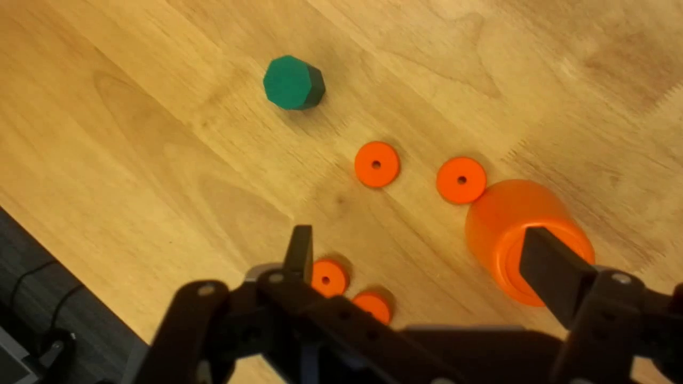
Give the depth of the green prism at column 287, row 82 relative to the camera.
292 millimeters
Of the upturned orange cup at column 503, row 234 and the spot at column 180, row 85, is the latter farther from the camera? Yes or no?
Yes
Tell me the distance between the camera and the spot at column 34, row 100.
398 millimeters
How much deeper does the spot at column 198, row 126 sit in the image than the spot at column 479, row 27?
69 millimeters
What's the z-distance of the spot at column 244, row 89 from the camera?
342 millimeters
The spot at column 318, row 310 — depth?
93 millimeters
